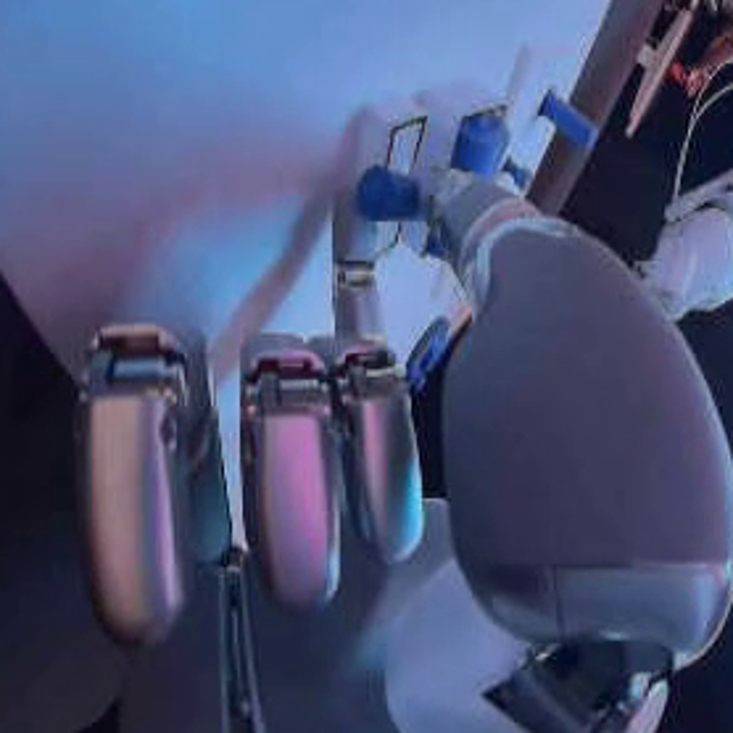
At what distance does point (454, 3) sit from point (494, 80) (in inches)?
2.41

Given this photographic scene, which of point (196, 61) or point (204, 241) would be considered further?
point (204, 241)

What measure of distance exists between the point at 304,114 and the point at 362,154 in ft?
0.110

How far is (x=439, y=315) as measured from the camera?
1.154ft

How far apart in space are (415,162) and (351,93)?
37 millimetres

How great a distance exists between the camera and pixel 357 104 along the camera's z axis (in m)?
0.108

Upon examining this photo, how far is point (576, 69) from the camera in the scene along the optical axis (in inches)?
8.81

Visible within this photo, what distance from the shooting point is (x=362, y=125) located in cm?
11.7

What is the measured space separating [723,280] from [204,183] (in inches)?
18.13

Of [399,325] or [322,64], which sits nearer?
[322,64]

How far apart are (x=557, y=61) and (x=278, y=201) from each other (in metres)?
0.225

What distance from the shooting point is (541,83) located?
190 millimetres

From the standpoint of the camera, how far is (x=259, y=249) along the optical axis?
0.120 meters

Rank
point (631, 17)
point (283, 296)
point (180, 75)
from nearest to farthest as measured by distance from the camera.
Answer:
point (180, 75), point (283, 296), point (631, 17)

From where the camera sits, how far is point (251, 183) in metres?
0.101

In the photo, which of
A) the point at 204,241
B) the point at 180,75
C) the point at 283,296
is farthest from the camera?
the point at 283,296

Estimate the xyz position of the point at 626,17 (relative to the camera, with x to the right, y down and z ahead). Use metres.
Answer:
(0.285, -0.309, 0.242)

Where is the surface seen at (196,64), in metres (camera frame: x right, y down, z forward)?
(-0.043, -0.055, 0.067)

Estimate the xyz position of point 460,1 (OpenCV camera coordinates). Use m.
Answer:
(0.033, -0.113, 0.103)

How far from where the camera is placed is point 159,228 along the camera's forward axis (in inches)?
3.42

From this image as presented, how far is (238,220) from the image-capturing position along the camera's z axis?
0.346 feet

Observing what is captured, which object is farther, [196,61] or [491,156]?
[491,156]

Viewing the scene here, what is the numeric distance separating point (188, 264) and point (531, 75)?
0.702 ft
